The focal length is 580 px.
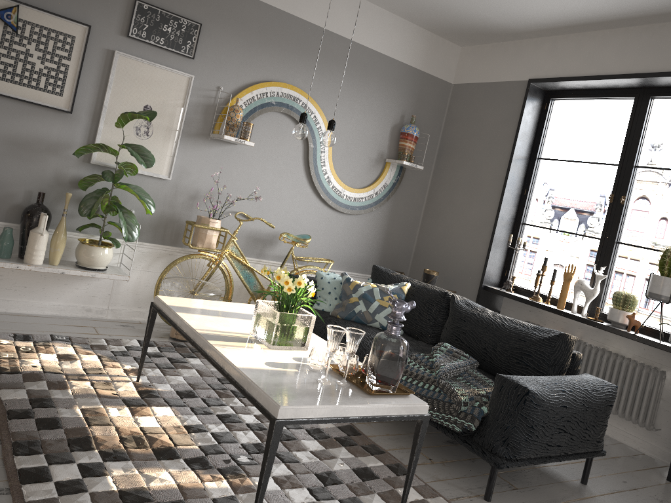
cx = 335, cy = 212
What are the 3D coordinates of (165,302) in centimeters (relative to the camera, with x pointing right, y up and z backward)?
(-88, -47, -302)

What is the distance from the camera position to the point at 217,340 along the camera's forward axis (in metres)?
2.55

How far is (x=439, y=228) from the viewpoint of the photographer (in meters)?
5.61

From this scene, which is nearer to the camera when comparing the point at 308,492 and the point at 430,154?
the point at 308,492

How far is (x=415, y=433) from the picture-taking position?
2.36m

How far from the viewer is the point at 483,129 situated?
5380mm

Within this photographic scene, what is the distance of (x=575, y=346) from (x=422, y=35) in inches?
121

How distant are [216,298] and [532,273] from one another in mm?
39564

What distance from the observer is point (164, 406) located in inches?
115

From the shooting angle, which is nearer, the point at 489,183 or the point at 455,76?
the point at 489,183

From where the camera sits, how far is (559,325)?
472 centimetres

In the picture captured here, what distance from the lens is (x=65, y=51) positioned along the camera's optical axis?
12.6 ft

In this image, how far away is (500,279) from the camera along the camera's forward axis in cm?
515

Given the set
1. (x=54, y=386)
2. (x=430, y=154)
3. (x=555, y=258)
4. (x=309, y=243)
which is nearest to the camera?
(x=54, y=386)

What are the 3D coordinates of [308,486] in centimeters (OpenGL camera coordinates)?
(-11, -117, -247)

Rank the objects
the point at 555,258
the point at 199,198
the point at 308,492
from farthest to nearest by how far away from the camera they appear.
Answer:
the point at 555,258 → the point at 199,198 → the point at 308,492

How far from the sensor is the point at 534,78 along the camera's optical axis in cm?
501

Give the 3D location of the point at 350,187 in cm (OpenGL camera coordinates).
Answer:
(13, 22, -526)

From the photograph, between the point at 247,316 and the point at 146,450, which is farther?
the point at 247,316

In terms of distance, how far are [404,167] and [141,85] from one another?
8.36 feet

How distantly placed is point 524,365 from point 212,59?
10.1 ft

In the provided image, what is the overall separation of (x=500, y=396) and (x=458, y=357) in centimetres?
59

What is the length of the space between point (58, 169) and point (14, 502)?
2.50 metres
